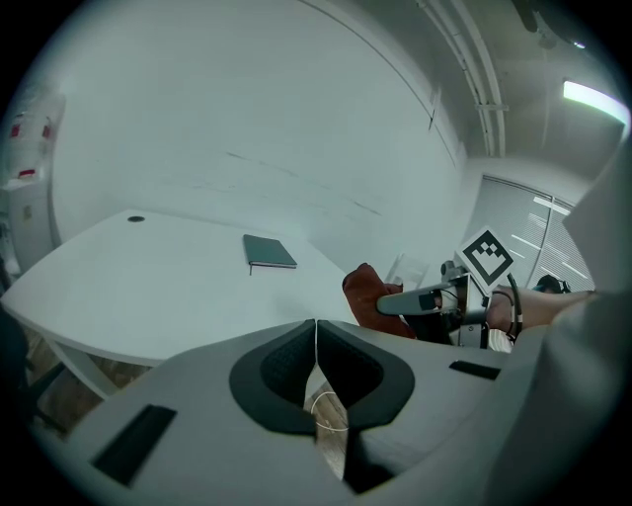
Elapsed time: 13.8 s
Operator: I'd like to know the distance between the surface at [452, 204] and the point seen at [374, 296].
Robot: 2623 millimeters
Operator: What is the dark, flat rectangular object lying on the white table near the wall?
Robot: A dark green notebook
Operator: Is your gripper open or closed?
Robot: Closed, or nearly so
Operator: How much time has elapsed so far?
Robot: 13.8 seconds have elapsed.
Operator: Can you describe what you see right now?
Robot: A wide-angle view of a room with a white table against a white wall, a dark green notebook on the table, and another gripper device with a square black-and-white marker near a reddish-brown item on the right.
